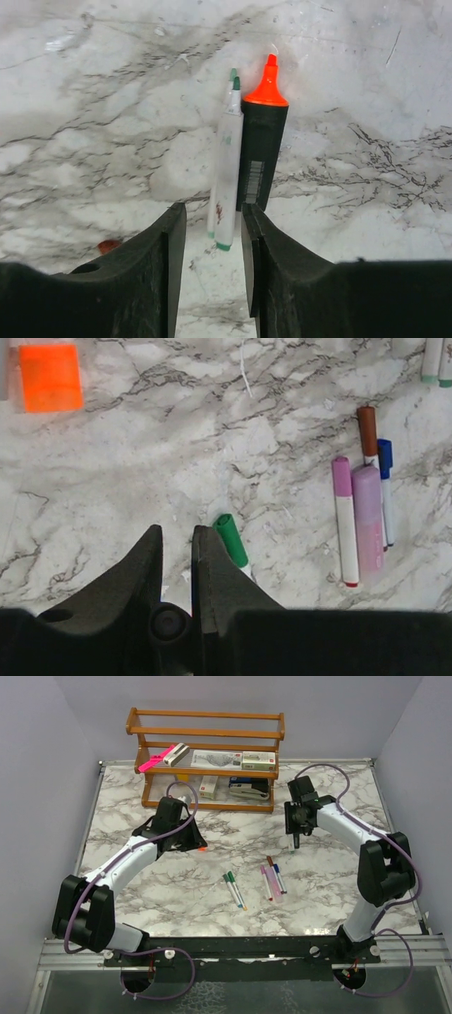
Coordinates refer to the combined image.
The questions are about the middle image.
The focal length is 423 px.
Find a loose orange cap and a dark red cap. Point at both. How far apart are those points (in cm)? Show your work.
Loose orange cap: at (50, 377), depth ≈ 19.4 cm
Dark red cap: at (367, 428), depth ≈ 32.6 cm
Gap across the image ≈ 19.9 cm
Depth gap = 32.6 − 19.4 = 13.2 cm
Distance = √(gap across the image² + depth gap²) = √(19.9² + 13.2²) = 23.9 cm
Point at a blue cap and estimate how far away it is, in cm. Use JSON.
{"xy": [385, 452], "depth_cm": 33.8}
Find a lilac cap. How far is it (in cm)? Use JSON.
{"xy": [341, 475], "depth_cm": 32.5}
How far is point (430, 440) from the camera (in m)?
0.388
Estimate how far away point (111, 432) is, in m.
0.230
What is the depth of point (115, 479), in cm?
23.9
